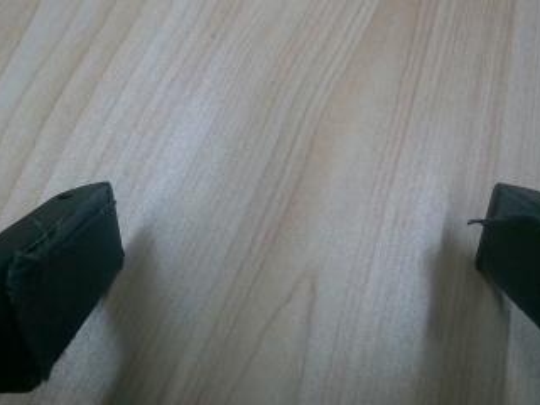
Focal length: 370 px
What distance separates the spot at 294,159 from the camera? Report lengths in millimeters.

Its depth is about 109 millimeters.

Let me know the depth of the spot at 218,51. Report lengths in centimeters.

Somewhere near 12.5 centimeters.

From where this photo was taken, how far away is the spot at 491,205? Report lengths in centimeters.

8.2 centimeters or so.

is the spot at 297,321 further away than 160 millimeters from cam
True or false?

False.

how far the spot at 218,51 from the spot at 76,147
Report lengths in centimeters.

Roughly 5.6 centimeters.

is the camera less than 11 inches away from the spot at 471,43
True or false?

True.

